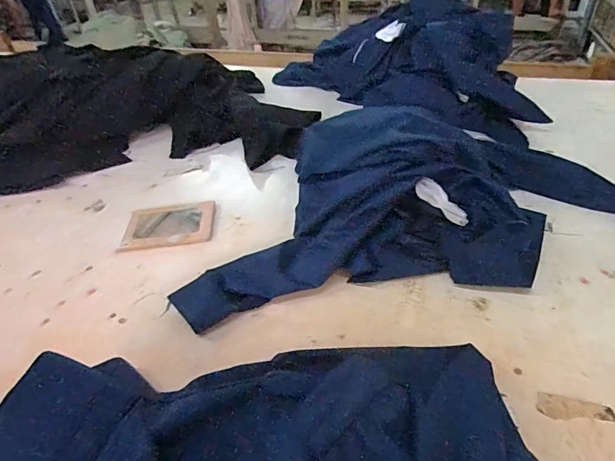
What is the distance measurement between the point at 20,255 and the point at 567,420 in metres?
0.712

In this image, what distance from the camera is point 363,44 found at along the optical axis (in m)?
0.952

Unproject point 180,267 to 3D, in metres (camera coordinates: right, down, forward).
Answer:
(-0.169, 0.049, 0.573)

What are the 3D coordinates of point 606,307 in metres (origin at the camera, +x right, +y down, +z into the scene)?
(0.344, 0.089, 0.460)

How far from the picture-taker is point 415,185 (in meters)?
0.517

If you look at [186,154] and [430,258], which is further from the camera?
[186,154]

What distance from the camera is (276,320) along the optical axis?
1.590 feet

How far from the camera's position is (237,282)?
1.664ft

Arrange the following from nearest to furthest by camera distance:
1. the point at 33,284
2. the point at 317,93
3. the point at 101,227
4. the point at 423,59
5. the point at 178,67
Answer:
the point at 33,284 → the point at 101,227 → the point at 423,59 → the point at 178,67 → the point at 317,93

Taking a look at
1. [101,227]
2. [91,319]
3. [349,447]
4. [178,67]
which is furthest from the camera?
[178,67]

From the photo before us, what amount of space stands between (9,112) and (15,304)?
0.454 metres

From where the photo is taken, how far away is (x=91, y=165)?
827 mm

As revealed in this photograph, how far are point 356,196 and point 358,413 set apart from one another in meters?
0.263

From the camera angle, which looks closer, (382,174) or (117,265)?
(382,174)

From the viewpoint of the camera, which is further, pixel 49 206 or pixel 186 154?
pixel 186 154

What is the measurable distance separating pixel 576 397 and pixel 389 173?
0.308m

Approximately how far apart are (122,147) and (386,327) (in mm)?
667

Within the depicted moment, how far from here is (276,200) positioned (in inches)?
27.33

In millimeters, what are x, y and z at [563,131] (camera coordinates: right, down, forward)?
(493, -191, 775)

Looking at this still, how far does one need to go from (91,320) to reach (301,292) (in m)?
0.250

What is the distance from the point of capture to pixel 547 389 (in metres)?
0.394

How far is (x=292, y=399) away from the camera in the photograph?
1.240 ft

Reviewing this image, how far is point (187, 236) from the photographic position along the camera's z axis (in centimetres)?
61.4
